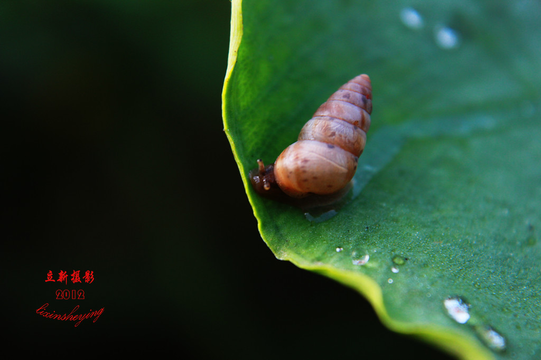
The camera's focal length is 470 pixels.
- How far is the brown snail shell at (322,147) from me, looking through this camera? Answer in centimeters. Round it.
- around 5 centimeters
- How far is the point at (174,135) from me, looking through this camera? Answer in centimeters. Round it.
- around 6 centimeters
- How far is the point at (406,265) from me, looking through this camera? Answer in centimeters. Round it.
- around 5 centimeters
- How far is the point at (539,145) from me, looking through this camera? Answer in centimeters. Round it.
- around 6 centimeters
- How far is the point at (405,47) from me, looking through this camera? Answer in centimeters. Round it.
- around 6 centimeters
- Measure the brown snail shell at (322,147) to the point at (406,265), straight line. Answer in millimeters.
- around 15 millimeters
